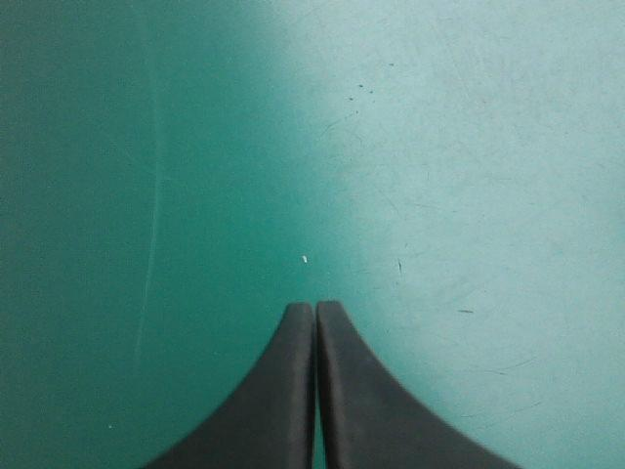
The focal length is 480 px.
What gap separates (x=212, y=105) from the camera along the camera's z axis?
0.396 m

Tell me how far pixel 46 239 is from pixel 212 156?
0.146 m

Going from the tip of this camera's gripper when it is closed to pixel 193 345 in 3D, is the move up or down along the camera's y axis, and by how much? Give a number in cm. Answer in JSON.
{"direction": "down", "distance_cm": 6.2}

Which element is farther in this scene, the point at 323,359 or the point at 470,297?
the point at 470,297

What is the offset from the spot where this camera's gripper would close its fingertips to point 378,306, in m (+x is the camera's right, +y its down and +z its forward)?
(0.045, 0.033, 0.202)

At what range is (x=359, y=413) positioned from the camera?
0.232ft

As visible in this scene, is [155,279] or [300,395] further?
[155,279]

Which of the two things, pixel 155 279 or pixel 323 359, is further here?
pixel 155 279

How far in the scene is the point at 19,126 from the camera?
0.424 meters

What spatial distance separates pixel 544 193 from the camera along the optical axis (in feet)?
1.073

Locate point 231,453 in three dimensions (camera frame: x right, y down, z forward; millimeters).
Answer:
(-10, 31, 61)

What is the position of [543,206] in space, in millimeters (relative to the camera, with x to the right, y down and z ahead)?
(157, -2, 325)

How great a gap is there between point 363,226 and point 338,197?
0.029 m

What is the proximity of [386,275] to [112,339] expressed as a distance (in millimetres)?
199

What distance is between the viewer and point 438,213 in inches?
13.18

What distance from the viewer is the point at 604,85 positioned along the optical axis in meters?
0.343

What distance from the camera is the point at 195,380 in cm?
32.8

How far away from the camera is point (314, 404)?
0.353ft

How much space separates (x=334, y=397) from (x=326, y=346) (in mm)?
16

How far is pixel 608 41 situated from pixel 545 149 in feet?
0.321

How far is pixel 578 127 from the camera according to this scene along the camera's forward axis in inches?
13.26

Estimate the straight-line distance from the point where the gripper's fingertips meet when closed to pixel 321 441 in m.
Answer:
0.207

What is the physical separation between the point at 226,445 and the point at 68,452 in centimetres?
33.2

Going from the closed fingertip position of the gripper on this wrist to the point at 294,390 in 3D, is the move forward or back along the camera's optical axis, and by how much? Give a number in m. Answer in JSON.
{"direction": "back", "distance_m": 0.042}

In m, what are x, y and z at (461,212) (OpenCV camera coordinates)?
(0.105, 0.001, 0.332)
